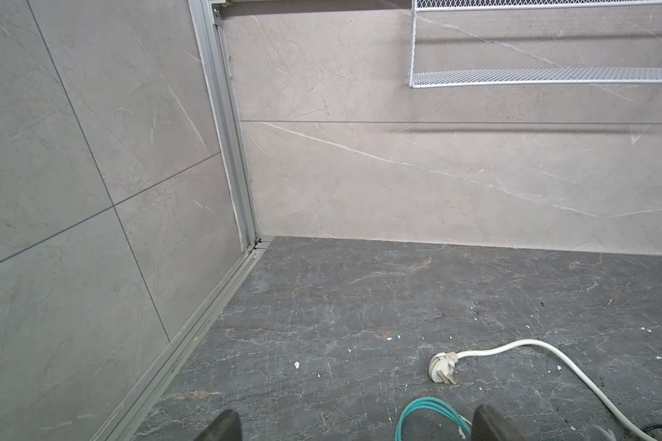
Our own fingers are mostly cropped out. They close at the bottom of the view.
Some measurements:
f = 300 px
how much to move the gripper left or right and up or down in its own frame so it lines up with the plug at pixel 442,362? 0.105m right, 0.179m down.
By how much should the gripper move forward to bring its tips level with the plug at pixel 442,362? 0.205m.
